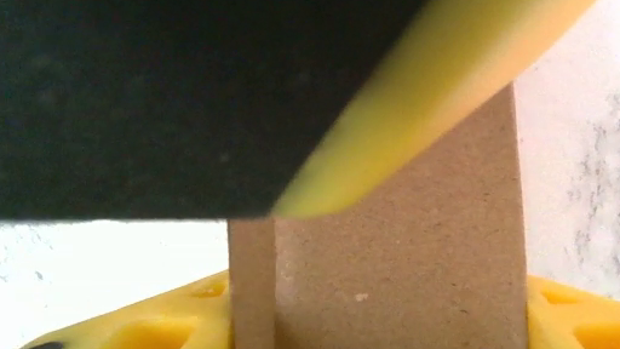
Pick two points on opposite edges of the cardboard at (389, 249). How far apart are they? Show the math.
True size ≈ 4.5 cm
Edge pixels: (230, 258), (522, 242)
Size in pixels = sqrt((522 - 230)^2 + (258 - 242)^2) = 292 px
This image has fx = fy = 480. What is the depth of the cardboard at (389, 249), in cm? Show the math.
Depth = focal length * true size / size in pixels = 480 * 4.5 / 292 = 7.4 cm
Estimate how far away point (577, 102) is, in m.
0.255
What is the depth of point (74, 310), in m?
0.218
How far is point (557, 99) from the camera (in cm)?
25.4
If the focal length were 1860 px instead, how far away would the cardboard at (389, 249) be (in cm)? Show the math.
Depth = focal length * true size / size in pixels = 1860 * 4.5 / 292 = 28.7 cm
